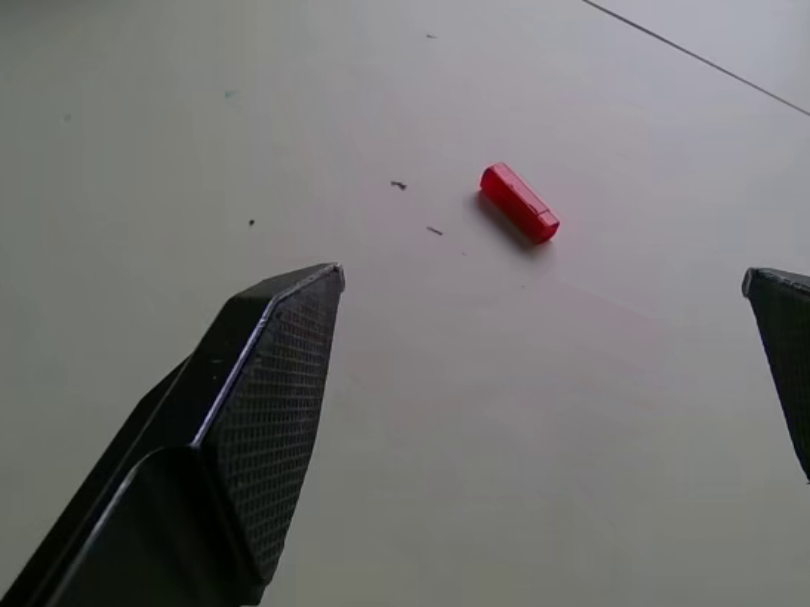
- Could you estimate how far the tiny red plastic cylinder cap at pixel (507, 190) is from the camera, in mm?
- About 204 mm from the camera.
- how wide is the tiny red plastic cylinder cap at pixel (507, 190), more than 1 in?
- No.
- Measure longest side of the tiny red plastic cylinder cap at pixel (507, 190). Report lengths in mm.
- Roughly 33 mm at its longest.
